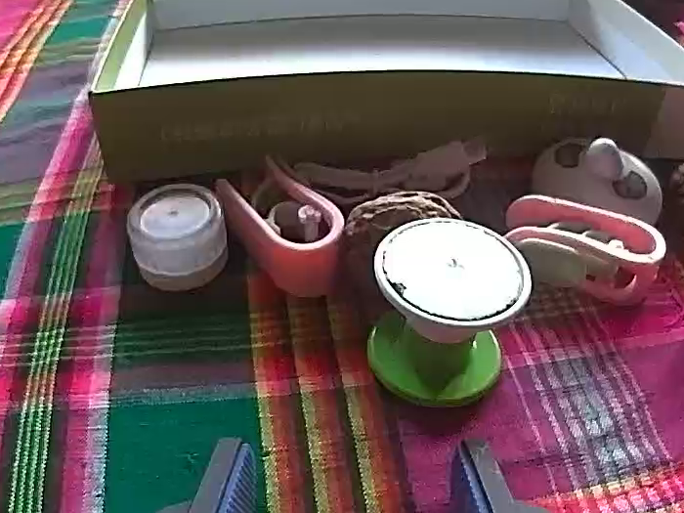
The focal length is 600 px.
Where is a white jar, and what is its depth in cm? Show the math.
Location: (177, 236)
Opposite edges: (130, 246), (226, 228)
Apparent size = sqrt((226 - 130)**2 + (246 - 228)**2) = 98 px
Real size ~ 2.6 cm
Distance = focal length * real size / apparent size = 600 * 2.6 / 98 = 15.9 cm
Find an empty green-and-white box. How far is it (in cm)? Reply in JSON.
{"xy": [409, 106], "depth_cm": 18.5}
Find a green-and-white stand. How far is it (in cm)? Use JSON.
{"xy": [444, 311], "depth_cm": 11.8}
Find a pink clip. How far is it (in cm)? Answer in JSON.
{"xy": [284, 251], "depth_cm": 15.2}
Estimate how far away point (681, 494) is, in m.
0.12
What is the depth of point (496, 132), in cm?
19.6
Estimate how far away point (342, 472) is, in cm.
12.7
